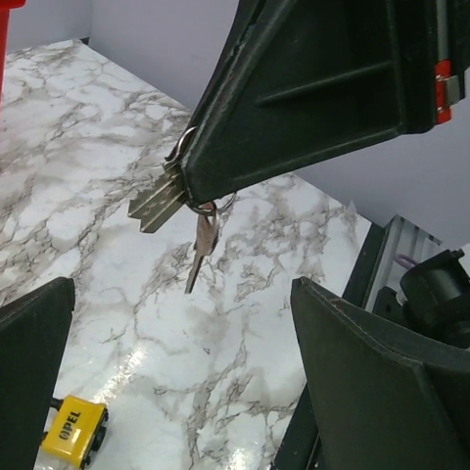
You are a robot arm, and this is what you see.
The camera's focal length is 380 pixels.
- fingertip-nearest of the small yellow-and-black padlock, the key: key
